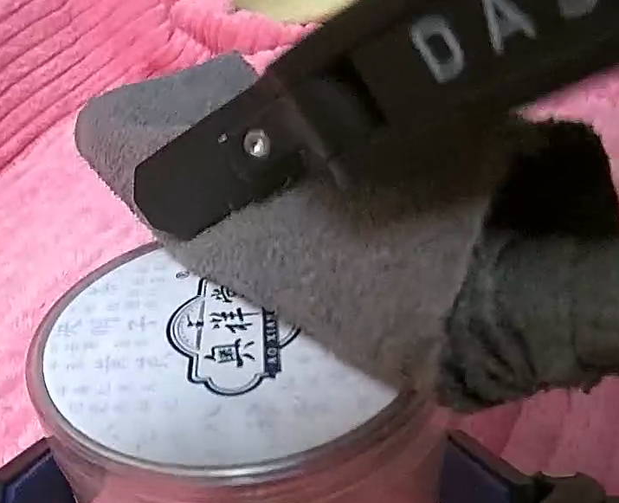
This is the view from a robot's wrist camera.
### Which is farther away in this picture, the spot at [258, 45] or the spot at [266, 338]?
The spot at [258, 45]

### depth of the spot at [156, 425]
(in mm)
98 mm

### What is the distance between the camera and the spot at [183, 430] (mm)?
97 mm

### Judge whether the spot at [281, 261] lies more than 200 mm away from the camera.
No

